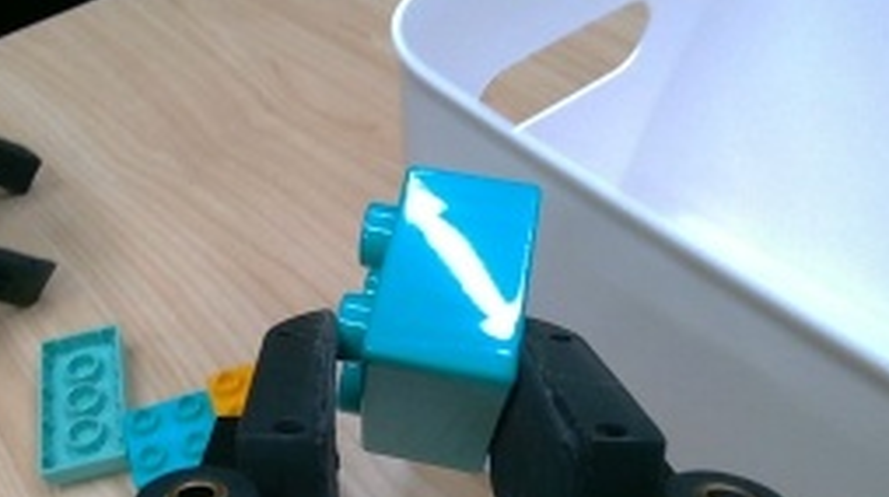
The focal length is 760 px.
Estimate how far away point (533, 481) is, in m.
0.087
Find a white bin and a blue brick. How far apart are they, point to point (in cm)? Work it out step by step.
White bin: pixel (817, 264), depth ≈ 30.0 cm
Blue brick: pixel (82, 407), depth ≈ 28.5 cm
Gap across the image ≈ 29.1 cm
Depth gap = 30.0 - 28.5 = 1.5 cm
Straight-line distance = √(gap across the image² + depth gap²) = √(29.1² + 1.5²) = 29.1 cm
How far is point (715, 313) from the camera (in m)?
0.129
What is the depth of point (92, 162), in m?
0.403
